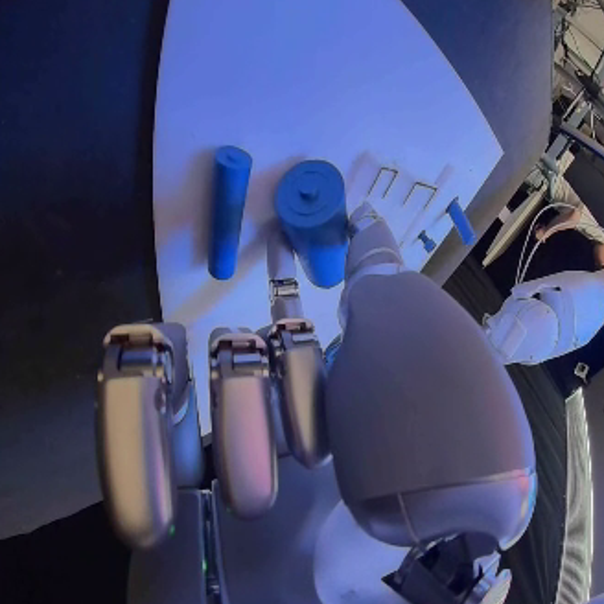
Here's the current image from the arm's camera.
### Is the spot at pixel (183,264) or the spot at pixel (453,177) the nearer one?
The spot at pixel (183,264) sits closer.

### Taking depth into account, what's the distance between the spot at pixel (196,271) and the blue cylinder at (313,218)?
Just about 6.3 cm.

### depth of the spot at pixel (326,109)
Approximately 9.7 cm.

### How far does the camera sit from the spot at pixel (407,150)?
Its depth is about 14.4 cm.

